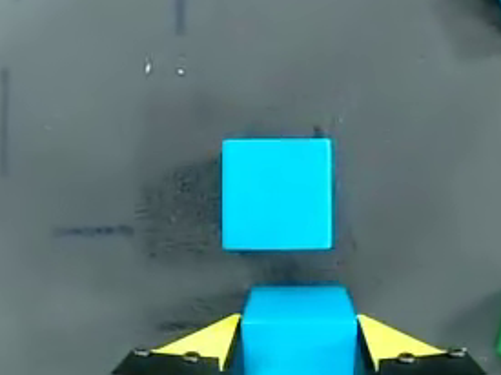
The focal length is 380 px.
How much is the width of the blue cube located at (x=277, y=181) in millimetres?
approx. 29 millimetres

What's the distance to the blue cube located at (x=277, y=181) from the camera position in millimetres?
approx. 103 millimetres

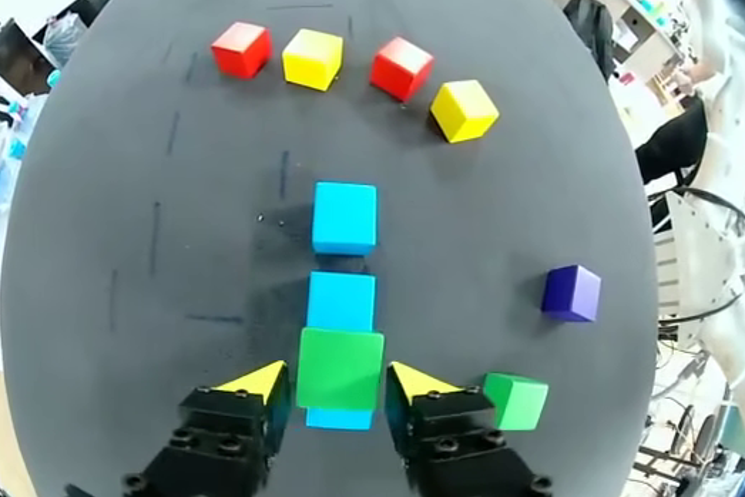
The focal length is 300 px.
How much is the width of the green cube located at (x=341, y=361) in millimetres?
approx. 29 millimetres

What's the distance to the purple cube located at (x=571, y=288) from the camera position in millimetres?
approx. 144 millimetres

